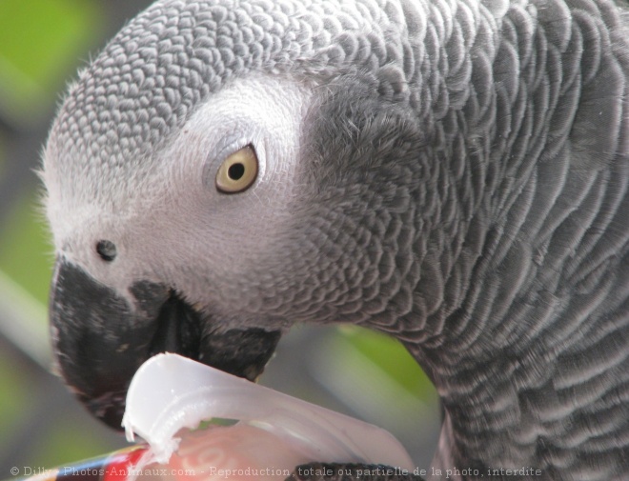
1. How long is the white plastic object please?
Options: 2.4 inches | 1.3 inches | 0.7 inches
2.4 inches
